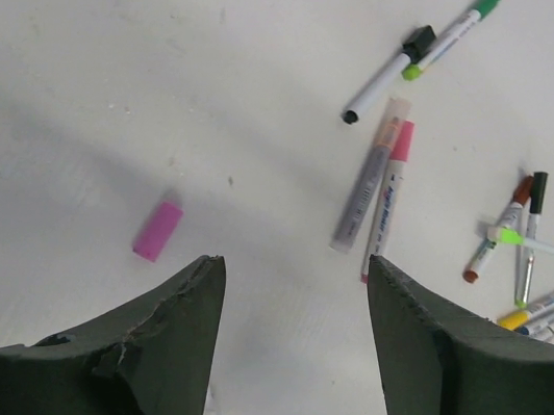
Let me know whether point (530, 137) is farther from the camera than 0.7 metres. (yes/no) No.
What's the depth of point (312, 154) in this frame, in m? Somewhere near 0.262 metres.
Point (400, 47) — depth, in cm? About 29.6 centimetres from the camera.
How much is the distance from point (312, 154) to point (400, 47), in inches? About 4.4 inches.
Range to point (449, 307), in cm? Approximately 9.2 centimetres.
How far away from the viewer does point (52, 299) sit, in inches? Point (52, 299) sits about 7.5 inches away.
